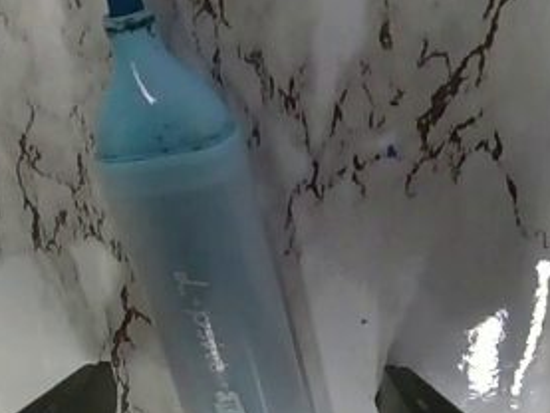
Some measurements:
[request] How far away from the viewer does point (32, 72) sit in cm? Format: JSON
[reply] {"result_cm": 12.8}
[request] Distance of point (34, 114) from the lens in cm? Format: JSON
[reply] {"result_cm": 13.1}
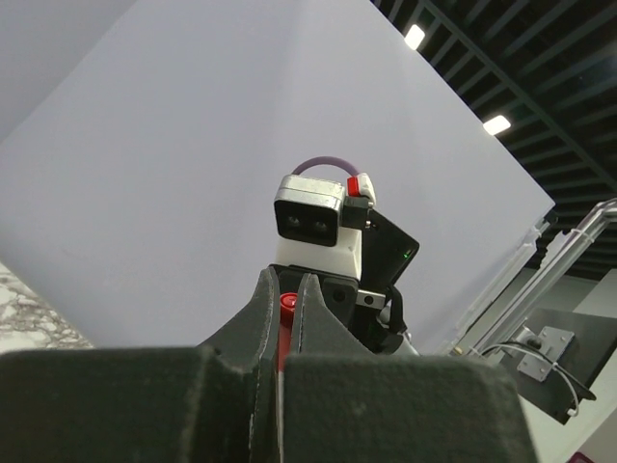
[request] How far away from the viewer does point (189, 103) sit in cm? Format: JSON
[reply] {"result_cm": 81.4}
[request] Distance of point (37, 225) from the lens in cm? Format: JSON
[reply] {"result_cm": 79.8}
